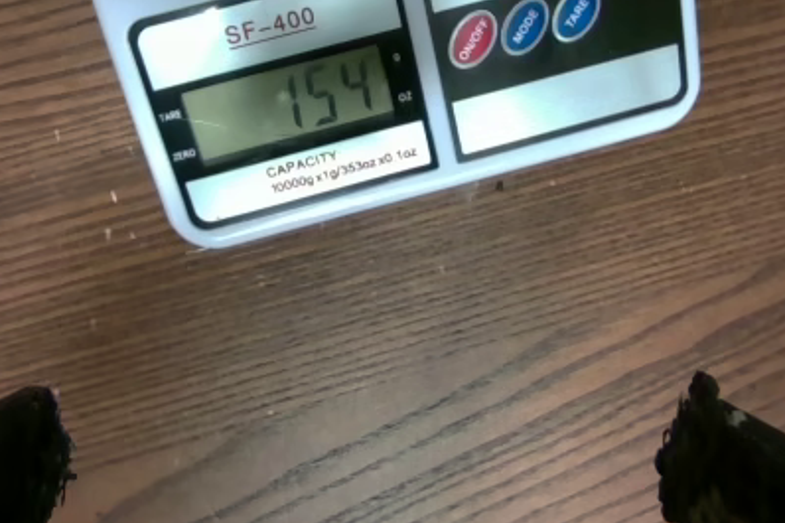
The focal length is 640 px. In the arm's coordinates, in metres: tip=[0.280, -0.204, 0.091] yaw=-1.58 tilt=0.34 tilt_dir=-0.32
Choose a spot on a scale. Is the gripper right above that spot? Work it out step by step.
Scale: pixel (397, 10)
Going straight down, the gripper lands at: (340, 268)
Offset right in the picture ≈ 0.013 m
Offset up in the picture ≈ 0.072 m
Picture right, in the arm's axes = (cos(yaw), sin(yaw)) = (cos(-1.58), sin(-1.58)) = (-0.009, -1.000)
Picture up, in the arm's axes = (-sin(yaw), cos(yaw)) = (1.000, -0.009)
Move = offset right × picture right + offset up × picture up = 0.013 × (-0.009, -1.000) + 0.072 × (1.000, -0.009) = (0.072, -0.014) m
Goal = tip + move = (0.280, -0.204) + (0.072, -0.014) = (0.352, -0.218) m
Length of the move = √(0.072² + (-0.014)²) = 0.073 m
Lined up (within 0.02 m)? 0.073 ≥ 0.02, so no
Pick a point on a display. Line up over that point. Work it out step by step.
Display: pixel (269, 107)
Going straight down, the gripper lands at: (340, 268)
Offset right in the picture ≈ -0.019 m
Offset up in the picture ≈ 0.048 m
Picture right, in the arm's axes = (cos(yaw), sin(yaw)) = (cos(-1.58), sin(-1.58)) = (-0.009, -1.000)
Picture up, in the arm's axes = (-sin(yaw), cos(yaw)) = (1.000, -0.009)
Move = offset right × picture right + offset up × picture up = -0.019 × (-0.009, -1.000) + 0.048 × (1.000, -0.009) = (0.048, 0.019) m
Goal = tip + move = (0.280, -0.204) + (0.048, 0.019) = (0.328, -0.185) m
Length of the move = √(0.048² + 0.019²) = 0.052 m
Already lined up (within 0.02 m)? 0.052 ≥ 0.02, so no
